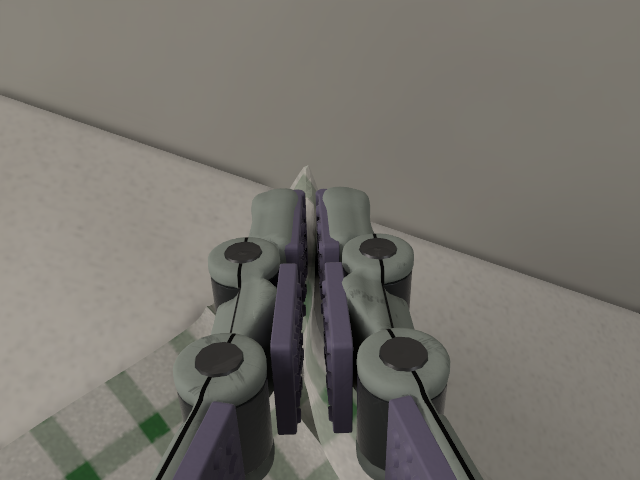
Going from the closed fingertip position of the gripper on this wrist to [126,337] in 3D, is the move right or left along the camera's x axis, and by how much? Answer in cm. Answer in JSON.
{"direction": "left", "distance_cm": 9.0}

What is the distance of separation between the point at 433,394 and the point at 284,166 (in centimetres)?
26.3

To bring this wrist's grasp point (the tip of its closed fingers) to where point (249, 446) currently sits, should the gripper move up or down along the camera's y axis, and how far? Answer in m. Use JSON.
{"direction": "down", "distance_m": 0.029}

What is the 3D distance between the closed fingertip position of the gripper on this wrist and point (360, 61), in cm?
16.2

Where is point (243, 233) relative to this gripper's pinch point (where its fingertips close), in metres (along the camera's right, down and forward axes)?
(-0.041, -0.009, 0.191)

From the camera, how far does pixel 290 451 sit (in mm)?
277

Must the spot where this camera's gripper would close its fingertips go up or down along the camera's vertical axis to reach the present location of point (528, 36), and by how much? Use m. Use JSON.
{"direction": "up", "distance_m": 0.093}

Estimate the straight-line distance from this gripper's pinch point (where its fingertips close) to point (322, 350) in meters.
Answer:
0.02

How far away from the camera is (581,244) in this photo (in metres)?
0.37

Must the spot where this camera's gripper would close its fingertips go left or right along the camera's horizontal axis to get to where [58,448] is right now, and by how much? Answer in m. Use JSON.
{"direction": "left", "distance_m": 0.106}

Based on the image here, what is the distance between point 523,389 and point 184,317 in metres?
0.21

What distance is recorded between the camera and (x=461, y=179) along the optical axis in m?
0.33

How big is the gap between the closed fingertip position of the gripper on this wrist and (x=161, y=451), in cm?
16.2

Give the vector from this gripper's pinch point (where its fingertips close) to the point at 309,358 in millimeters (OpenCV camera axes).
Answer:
(-1, 25, 11)

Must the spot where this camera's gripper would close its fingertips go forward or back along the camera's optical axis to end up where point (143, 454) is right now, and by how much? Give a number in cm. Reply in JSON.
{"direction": "forward", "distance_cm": 11.4}

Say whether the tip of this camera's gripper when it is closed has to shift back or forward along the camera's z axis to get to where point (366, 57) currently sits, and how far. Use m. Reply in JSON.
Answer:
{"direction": "forward", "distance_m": 0.132}

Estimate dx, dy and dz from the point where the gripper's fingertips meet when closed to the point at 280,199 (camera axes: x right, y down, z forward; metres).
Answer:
(-0.008, -0.015, 0.001)

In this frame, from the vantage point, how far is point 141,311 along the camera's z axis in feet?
0.94

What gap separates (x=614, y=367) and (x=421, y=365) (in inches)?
14.05

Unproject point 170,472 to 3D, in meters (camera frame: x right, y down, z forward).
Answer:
(-0.020, 0.031, 0.077)
